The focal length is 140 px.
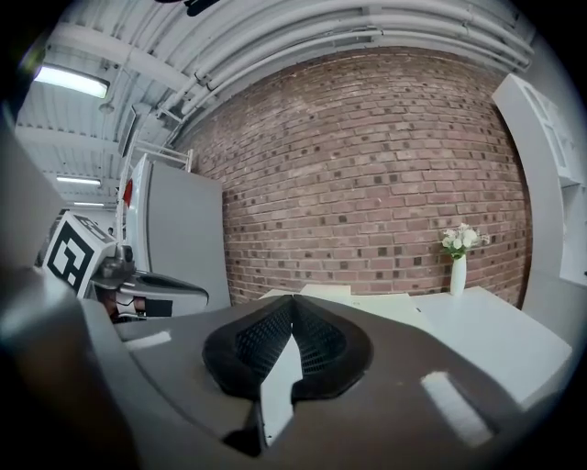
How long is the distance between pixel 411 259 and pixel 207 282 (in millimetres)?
1151

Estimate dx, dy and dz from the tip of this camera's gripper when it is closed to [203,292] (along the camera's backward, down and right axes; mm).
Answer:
(-45, 26, -109)

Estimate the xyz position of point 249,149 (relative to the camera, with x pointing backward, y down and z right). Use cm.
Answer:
(-90.8, -59.7, -31.7)

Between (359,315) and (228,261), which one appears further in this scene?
(228,261)

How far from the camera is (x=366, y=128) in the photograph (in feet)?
1.991

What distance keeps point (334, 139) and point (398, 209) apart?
50.9 centimetres

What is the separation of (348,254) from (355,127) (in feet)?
2.310

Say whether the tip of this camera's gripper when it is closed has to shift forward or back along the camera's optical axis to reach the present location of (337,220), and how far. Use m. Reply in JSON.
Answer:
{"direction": "forward", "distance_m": 0.581}

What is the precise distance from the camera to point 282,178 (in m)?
0.806

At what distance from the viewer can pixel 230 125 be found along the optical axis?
3.295 feet

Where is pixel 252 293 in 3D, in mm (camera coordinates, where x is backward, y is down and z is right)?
(-915, 446, -287)

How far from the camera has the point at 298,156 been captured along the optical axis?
0.765m

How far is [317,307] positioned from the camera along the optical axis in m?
0.082

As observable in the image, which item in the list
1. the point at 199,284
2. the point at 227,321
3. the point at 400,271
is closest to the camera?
the point at 227,321

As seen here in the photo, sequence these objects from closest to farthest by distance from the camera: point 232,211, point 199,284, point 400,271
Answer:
point 400,271, point 199,284, point 232,211

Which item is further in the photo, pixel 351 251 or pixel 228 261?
pixel 228 261

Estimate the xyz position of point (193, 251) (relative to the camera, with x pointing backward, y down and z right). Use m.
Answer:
(-0.696, 0.119, -0.579)

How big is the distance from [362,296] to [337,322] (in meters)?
0.719

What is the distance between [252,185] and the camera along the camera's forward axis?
89.6 cm

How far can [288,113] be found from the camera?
78.5 cm

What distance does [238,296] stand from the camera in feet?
3.191

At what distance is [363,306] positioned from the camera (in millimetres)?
538

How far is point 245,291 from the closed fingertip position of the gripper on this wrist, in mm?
986

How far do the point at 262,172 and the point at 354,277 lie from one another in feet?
2.748

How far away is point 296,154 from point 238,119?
734 millimetres

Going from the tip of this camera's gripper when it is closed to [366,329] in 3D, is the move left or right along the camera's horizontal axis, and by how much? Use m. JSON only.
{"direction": "right", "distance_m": 0.043}

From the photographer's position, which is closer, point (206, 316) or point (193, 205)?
point (206, 316)
